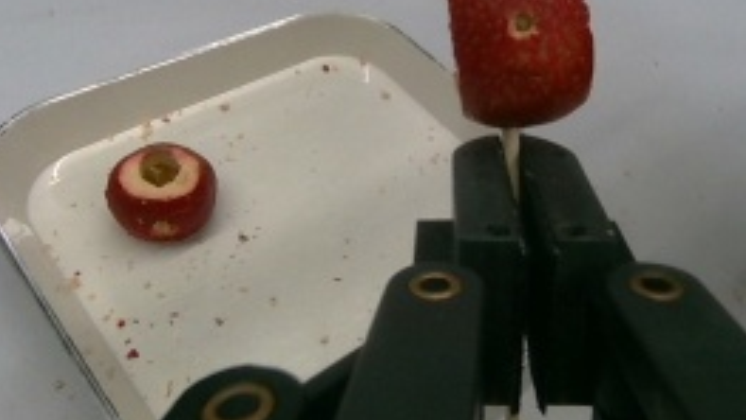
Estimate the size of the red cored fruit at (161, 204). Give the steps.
Real size ≈ 2.8 cm
Opposite edges: (161, 143), (161, 239)
Apparent size = 239 - 143 = 96 px
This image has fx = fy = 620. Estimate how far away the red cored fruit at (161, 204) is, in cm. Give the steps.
Distance = focal length × real size / apparent size = 620 × 2.8 / 96 = 18.1 cm
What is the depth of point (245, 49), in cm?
22.6
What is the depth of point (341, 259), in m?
0.19
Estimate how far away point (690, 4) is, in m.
0.37
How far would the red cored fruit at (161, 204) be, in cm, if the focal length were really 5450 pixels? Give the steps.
Distance = focal length × real size / apparent size = 5450 × 2.8 / 96 = 159.0 cm
